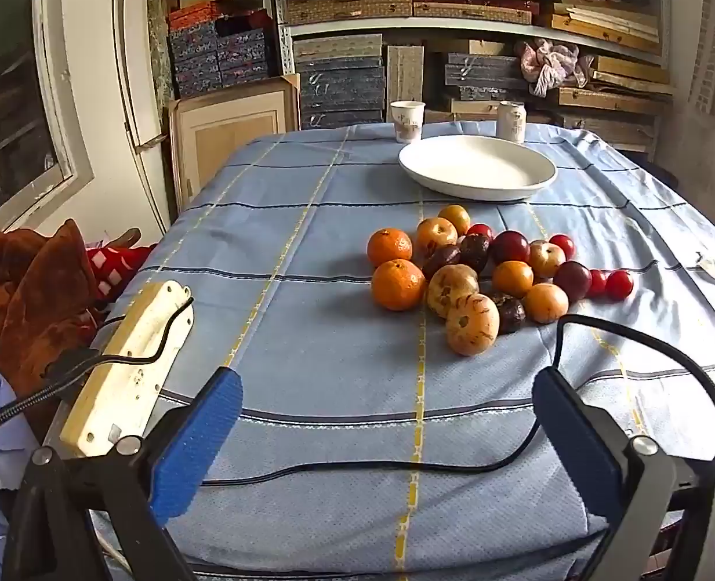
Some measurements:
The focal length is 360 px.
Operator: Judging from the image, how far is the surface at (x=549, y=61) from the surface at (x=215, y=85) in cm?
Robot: The distance is about 155.6 centimeters.
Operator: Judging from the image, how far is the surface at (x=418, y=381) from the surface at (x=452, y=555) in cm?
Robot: The distance is about 13.1 centimeters.
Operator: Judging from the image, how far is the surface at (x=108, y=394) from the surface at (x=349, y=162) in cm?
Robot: The distance is about 54.8 centimeters.
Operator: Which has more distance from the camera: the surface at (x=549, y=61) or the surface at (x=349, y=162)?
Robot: It's the surface at (x=549, y=61).
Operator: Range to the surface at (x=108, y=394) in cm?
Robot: It's roughly 20.1 centimeters from the lens.
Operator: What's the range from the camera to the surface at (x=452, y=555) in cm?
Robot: Around 13.8 centimeters.
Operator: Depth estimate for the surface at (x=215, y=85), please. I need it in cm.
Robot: Maybe 142.8 centimeters.
